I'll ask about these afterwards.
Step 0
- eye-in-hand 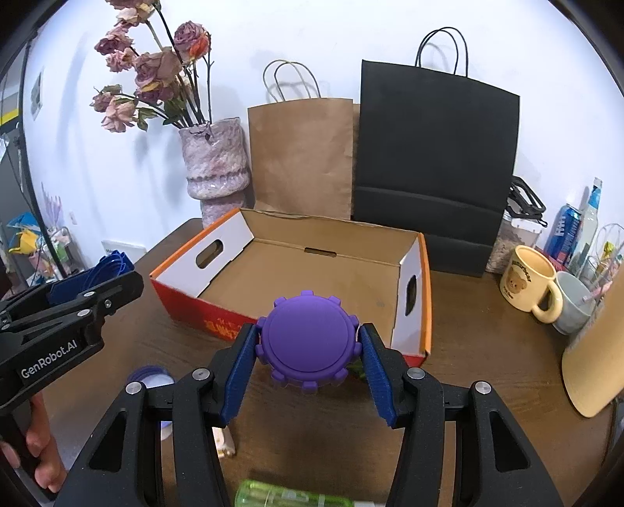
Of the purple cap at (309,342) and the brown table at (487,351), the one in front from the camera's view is the purple cap.
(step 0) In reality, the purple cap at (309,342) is 2.0 inches wide.
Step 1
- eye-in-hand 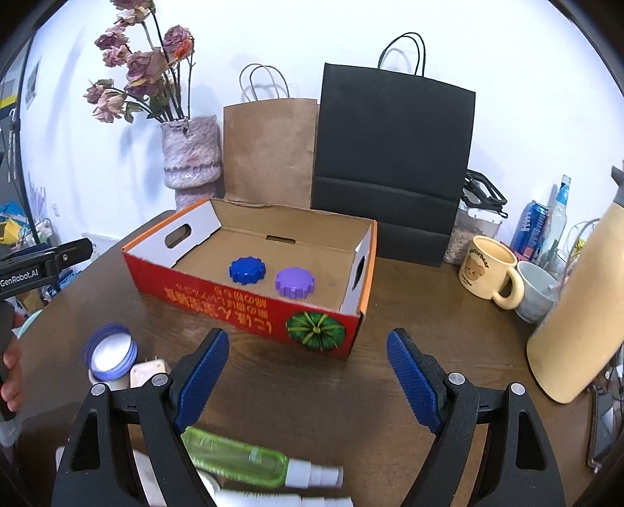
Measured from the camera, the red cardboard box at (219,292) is 9.0 inches away.
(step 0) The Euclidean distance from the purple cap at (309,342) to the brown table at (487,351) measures 10.8 inches.
